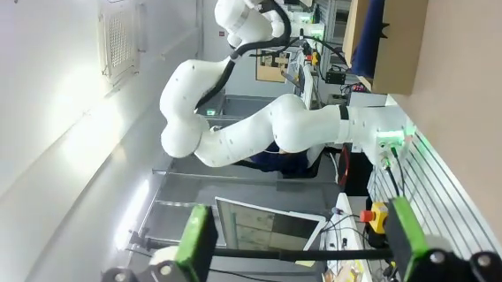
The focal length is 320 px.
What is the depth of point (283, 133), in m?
0.843
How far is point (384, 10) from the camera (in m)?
0.519
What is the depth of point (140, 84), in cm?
321.0
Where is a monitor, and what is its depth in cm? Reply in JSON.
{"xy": [270, 228], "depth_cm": 104.5}
